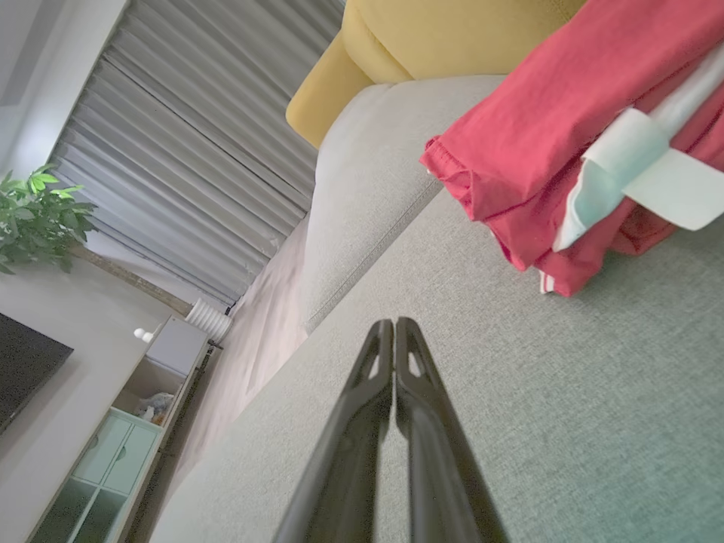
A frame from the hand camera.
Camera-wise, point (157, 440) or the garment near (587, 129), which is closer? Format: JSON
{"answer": "garment near (587, 129)"}
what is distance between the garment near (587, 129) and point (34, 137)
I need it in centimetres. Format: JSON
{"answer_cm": 444.9}
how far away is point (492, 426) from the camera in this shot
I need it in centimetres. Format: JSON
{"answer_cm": 16.5}
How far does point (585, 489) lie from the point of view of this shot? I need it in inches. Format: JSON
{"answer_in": 4.8}
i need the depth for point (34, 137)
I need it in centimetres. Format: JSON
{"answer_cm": 336.9}
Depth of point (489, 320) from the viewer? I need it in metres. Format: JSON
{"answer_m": 0.205}
